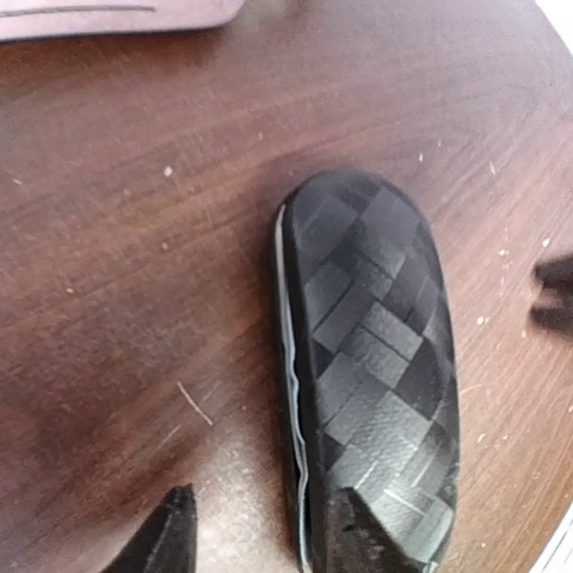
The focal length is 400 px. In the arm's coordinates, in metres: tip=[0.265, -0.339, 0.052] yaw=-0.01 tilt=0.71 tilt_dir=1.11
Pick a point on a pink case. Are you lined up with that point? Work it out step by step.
Pink case: pixel (109, 14)
Spot straight below the gripper: (220, 473)
Offset right in the image ≈ -0.058 m
Offset up in the image ≈ 0.163 m
Image right, in the arm's axes = (cos(yaw), sin(yaw)) = (cos(-0.01), sin(-0.01)) = (1.000, -0.010)
Image up, in the arm's axes = (-sin(yaw), cos(yaw)) = (0.010, 1.000)
Move = offset right * image right + offset up * image up = -0.058 * (1.000, -0.010) + 0.163 * (0.010, 1.000) = (-0.056, 0.164) m
Target = tip + move = (0.265, -0.339) + (-0.056, 0.164) = (0.209, -0.175) m
Distance to move = sqrt((-0.056)^2 + 0.164^2) = 0.173 m
Lined up (within 0.02 m)? 0.173 >= 0.02, so no
